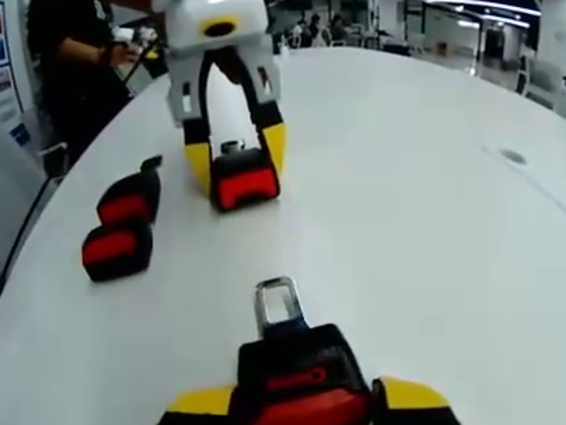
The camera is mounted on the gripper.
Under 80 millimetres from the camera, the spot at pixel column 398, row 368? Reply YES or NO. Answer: NO
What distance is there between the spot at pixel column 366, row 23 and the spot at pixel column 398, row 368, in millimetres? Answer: 6475
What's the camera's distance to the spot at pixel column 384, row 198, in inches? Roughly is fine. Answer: 9
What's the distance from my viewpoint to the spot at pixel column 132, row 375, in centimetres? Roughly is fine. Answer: 13
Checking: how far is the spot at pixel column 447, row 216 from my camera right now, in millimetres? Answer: 207
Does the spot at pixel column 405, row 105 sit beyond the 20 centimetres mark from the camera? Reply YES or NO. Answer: YES
